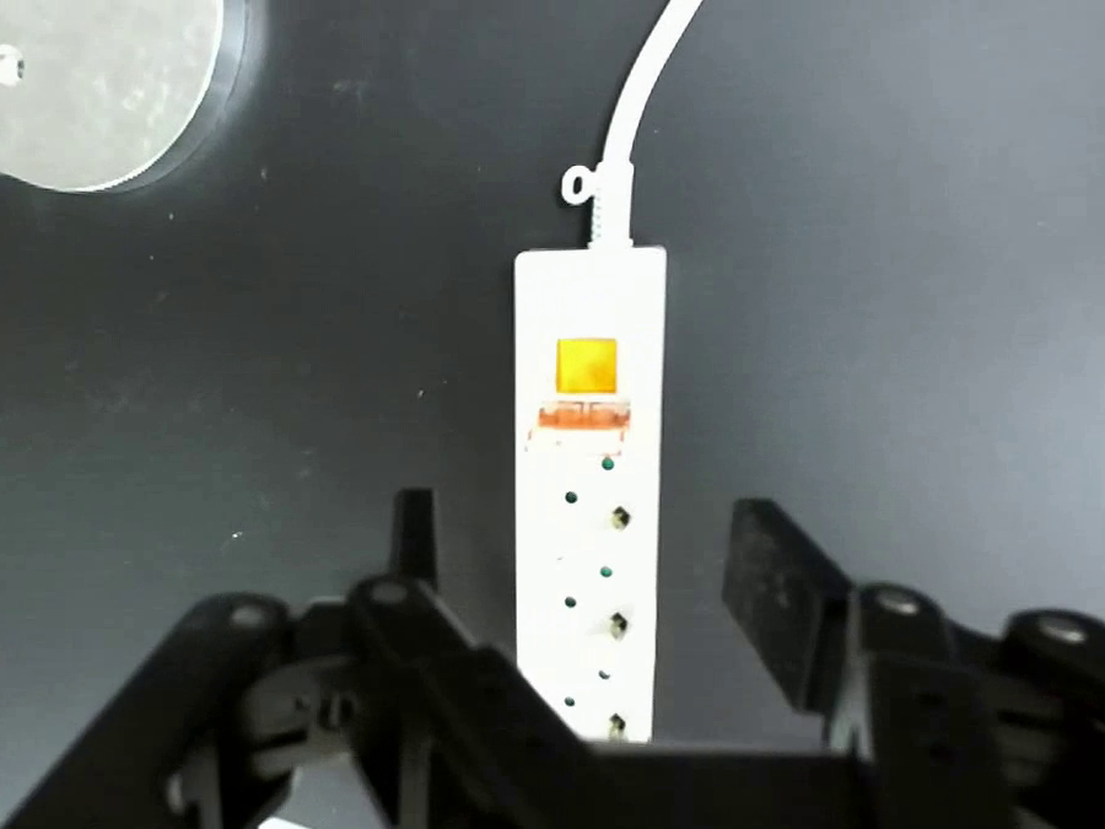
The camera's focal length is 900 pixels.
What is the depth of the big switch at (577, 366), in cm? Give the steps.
Real size ≈ 2.2 cm
Edges: (556, 366), (616, 366)
Apparent size = 616 - 556 = 60 px
Distance = focal length × real size / apparent size = 900 × 2.2 / 60 = 33.0 cm
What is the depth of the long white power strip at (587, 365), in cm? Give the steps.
Real size ≈ 5.5 cm
Edges: (514, 361), (661, 371)
Apparent size = √((661 - 514)² + (371 - 361)²) = 147 px
Distance = focal length × real size / apparent size = 900 × 5.5 / 147 = 33.7 cm
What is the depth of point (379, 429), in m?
0.381
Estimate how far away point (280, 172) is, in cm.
36.9
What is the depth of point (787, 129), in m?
0.311
